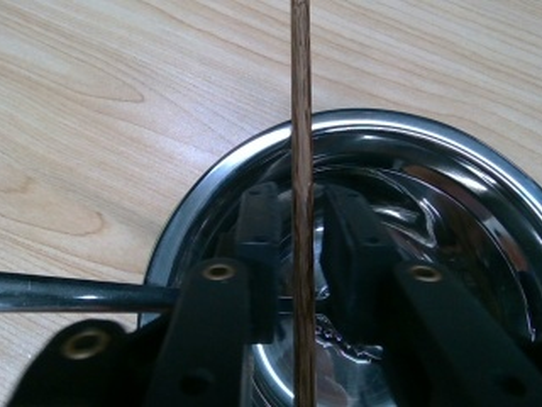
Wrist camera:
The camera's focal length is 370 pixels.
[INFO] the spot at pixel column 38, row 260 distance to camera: 162 mm
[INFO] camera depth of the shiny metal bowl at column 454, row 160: 124 mm
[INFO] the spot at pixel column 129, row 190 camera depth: 171 mm
